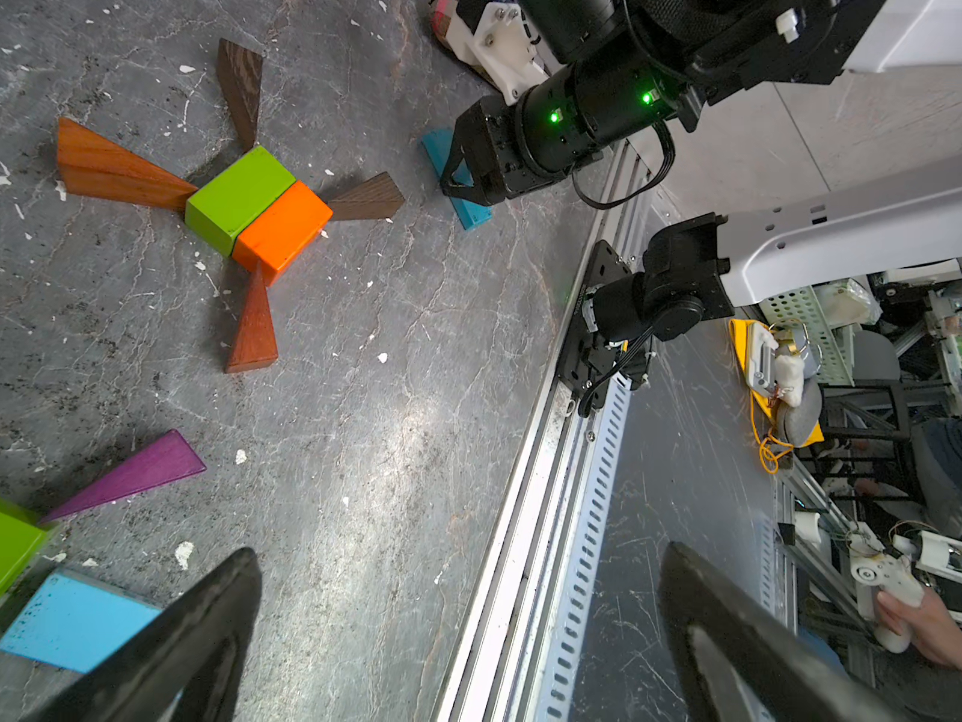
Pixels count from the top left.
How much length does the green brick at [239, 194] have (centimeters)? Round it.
7 cm

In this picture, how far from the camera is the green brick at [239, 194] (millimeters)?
244 mm

